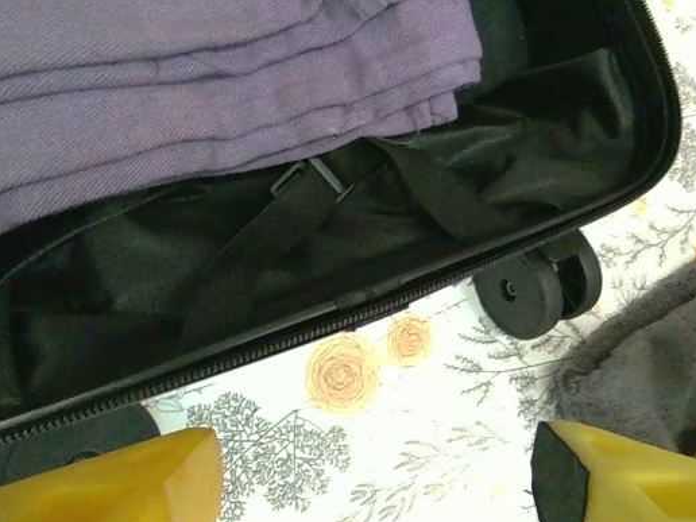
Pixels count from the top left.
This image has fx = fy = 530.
camera to the purple clothes @ (205, 55) distance pls about 0.21 m
Is the black wheel @ (528, 290) further back in the scene than the surface at (236, 23)? yes
Compute the depth of the surface at (328, 389) in camera coordinates. about 0.27 m
Need to know the nearer one: the surface at (611, 95) or the surface at (64, 208). the surface at (64, 208)
What's nearer the camera in this picture, the surface at (209, 304) or the surface at (371, 421)? the surface at (209, 304)
What's the depth to the surface at (12, 146)? about 0.17 m
